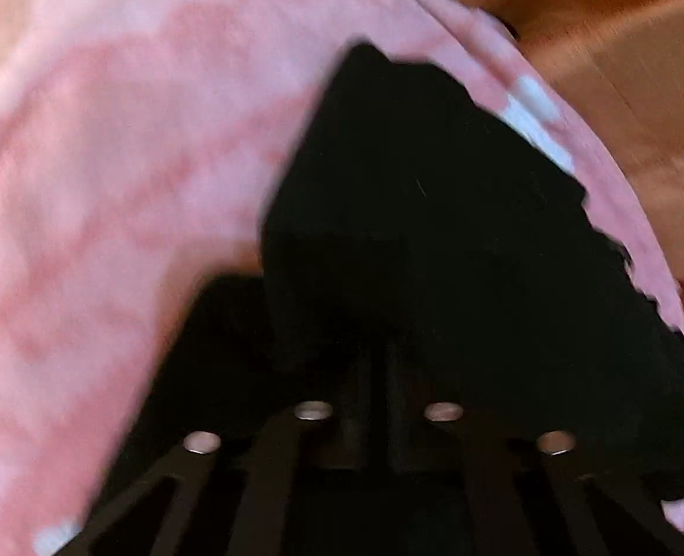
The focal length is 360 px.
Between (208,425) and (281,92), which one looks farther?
(281,92)

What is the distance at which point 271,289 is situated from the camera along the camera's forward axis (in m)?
0.12

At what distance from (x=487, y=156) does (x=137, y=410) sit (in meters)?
0.20

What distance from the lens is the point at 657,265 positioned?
0.26m

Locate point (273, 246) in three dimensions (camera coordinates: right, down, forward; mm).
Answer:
(-23, -11, 121)

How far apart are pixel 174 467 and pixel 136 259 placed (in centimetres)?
6.8

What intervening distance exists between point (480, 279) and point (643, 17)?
0.24m

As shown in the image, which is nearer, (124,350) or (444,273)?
(124,350)

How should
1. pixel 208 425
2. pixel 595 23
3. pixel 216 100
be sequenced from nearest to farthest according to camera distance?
pixel 208 425 → pixel 216 100 → pixel 595 23

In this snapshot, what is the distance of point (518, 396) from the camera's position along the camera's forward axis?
0.441ft

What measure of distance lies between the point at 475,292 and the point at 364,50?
0.14m

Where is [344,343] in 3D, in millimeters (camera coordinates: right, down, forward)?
(1, 22, 118)

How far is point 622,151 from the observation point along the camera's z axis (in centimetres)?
22.7

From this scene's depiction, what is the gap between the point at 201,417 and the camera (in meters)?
0.10

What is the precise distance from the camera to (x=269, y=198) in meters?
0.13

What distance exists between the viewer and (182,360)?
0.331ft

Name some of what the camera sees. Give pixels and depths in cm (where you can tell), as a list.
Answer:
- small black fabric garment (439,218): 14.8 cm
- fluffy pink patterned blanket (87,159)

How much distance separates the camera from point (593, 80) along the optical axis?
0.20 metres
